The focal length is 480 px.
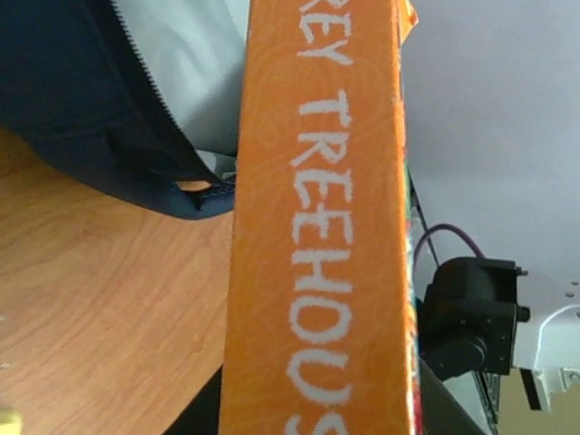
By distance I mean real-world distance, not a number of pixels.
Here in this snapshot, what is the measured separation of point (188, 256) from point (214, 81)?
106 millimetres

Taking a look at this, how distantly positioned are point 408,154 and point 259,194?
64.4 centimetres

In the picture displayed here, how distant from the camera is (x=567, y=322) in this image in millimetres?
324

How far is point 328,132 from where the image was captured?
0.064 m

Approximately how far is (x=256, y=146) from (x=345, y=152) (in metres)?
0.013

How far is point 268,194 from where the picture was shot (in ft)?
0.209

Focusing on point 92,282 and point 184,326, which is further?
point 184,326

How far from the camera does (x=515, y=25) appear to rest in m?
0.542

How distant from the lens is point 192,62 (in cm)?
28.0

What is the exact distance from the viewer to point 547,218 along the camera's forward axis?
64.3 centimetres

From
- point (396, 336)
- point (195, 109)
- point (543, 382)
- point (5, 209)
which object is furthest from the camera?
point (543, 382)

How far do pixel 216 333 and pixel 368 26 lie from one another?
26.1 centimetres

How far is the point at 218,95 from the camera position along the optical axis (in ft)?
0.957

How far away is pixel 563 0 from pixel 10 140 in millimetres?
561

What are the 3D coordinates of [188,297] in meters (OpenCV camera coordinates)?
(-0.059, 0.047, 0.287)

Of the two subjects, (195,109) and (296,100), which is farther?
(195,109)

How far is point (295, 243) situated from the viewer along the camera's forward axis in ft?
0.199

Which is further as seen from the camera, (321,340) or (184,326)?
(184,326)

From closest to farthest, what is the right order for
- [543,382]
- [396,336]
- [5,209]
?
1. [396,336]
2. [5,209]
3. [543,382]

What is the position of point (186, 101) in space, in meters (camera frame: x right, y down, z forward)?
(-0.058, -0.065, 0.269)

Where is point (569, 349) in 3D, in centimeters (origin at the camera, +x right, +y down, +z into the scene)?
(19.7, 9.3, 32.8)

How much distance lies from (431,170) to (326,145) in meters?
0.647

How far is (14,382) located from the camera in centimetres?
19.9
